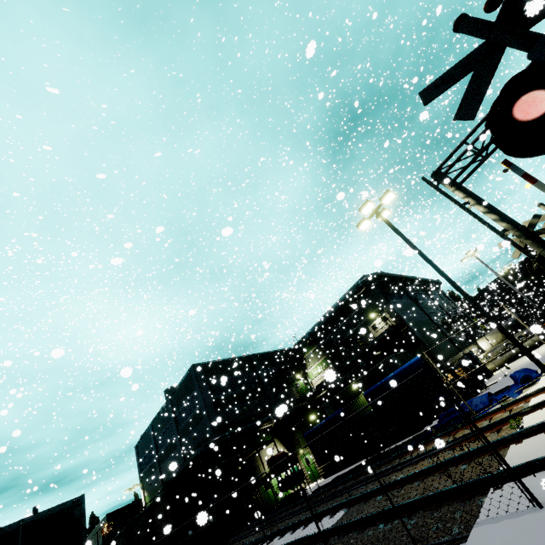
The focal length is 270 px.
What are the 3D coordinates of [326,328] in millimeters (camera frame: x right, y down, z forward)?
(7286, 7516, 36719)

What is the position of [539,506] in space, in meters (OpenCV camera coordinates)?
(3.36, 2.95, 3.43)

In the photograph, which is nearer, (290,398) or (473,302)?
(473,302)

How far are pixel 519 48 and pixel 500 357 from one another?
1396 inches

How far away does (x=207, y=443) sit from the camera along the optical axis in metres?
25.3

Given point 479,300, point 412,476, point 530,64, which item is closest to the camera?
point 530,64

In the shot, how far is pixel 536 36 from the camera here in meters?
3.07

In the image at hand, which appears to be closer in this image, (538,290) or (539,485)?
(539,485)

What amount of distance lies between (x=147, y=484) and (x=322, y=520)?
135ft

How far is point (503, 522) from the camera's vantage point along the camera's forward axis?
358 cm

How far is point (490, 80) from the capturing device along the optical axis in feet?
11.5

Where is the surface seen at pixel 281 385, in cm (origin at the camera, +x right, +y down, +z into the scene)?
(116, 1461, 3528)

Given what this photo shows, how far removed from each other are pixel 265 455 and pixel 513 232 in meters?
28.4

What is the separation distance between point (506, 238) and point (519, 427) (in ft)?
22.8

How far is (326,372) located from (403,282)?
1447 inches

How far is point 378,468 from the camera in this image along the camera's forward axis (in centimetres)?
1242

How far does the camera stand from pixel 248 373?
33.9 m

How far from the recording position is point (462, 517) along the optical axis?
4.47 m

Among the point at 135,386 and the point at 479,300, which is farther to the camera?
the point at 479,300

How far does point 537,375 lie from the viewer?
12.2 metres

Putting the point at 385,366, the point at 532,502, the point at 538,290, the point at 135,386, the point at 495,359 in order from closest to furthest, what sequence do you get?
the point at 532,502 → the point at 135,386 → the point at 385,366 → the point at 495,359 → the point at 538,290

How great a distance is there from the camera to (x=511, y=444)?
607 cm

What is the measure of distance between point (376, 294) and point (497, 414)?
899 inches
